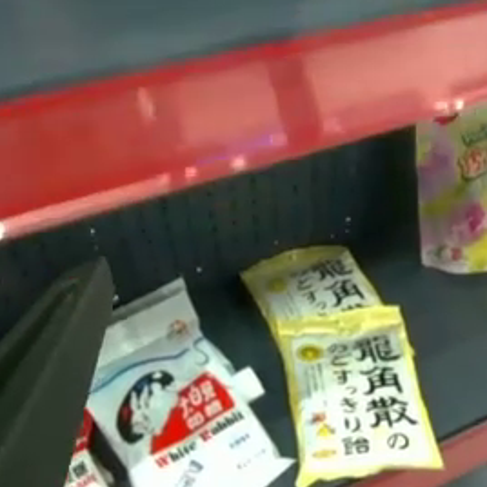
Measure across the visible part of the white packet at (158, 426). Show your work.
True span ≈ 12.3 cm
Endpoints: (116, 453), (235, 380)
Span in pixels = √((235 - 116)² + (453 - 380)²) = 140 px
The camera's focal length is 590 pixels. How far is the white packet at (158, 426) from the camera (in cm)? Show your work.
Depth = focal length · true span / span in pixels = 590 · 12.3 / 140 = 51.8 cm
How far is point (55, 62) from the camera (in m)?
0.195
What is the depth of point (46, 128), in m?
0.193
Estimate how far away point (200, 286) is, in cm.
68.7
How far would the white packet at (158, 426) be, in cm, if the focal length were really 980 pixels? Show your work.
Depth = focal length · true span / span in pixels = 980 · 12.3 / 140 = 86.1 cm
